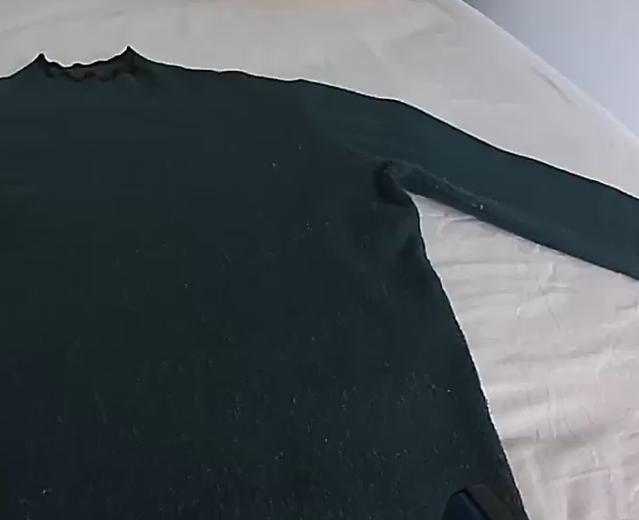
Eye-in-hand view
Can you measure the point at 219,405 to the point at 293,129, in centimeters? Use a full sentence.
A straight line from the point at 219,405 to the point at 293,129 would be 27.2cm long.

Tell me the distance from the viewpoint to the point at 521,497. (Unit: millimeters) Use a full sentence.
The estimated depth of the point at 521,497 from the camera is 232mm.

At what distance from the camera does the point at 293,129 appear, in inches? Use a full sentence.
The camera sees the point at 293,129 at a depth of 17.8in.

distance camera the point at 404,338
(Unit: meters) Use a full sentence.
The camera is separated from the point at 404,338 by 0.294m.

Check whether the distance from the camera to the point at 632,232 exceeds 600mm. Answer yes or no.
no

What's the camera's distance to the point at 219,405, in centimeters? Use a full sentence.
Measured from the camera, the point at 219,405 is 24.2cm away.

